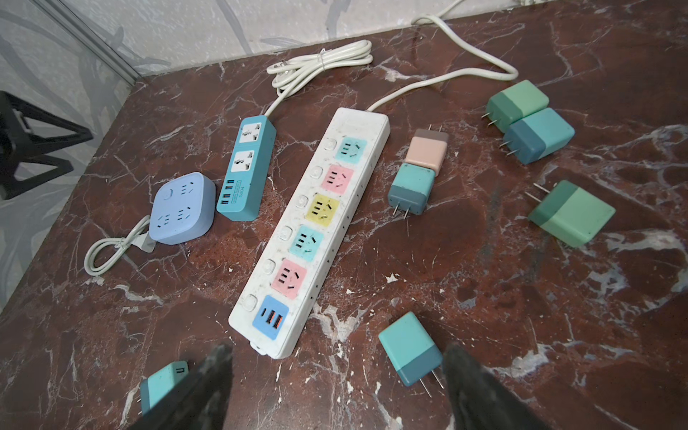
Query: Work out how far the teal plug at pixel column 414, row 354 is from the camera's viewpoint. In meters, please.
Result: I'd say 0.217 meters.
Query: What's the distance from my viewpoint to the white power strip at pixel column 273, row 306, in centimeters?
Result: Approximately 26.8 centimeters.
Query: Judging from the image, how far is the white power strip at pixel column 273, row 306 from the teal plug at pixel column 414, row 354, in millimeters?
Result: Roughly 149 millimeters.
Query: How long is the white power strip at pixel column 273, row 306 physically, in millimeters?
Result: It's 302 millimeters long.
